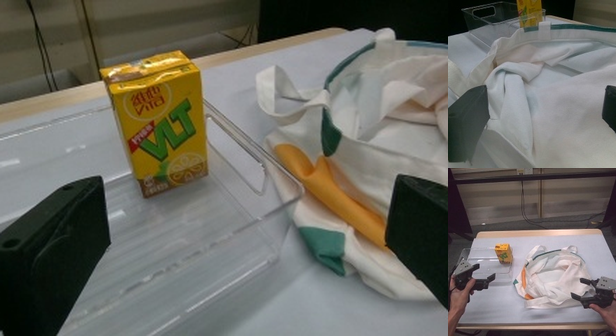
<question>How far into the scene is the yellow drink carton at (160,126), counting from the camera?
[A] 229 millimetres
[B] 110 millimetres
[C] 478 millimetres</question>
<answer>A</answer>
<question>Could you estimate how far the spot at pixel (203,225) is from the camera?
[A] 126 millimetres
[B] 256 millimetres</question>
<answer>B</answer>
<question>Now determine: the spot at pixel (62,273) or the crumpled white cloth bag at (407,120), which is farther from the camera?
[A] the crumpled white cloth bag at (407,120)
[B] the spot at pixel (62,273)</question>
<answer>A</answer>
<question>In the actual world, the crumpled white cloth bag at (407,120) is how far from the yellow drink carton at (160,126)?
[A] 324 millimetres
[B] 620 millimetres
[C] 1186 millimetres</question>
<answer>A</answer>
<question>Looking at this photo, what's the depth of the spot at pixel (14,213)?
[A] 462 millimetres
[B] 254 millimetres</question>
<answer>B</answer>
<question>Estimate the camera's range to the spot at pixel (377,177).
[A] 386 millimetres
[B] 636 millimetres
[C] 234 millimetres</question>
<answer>C</answer>
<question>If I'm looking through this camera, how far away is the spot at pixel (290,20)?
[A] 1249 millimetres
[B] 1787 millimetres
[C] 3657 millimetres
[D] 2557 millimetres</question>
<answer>A</answer>
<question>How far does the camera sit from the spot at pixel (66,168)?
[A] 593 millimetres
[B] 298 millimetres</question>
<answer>B</answer>
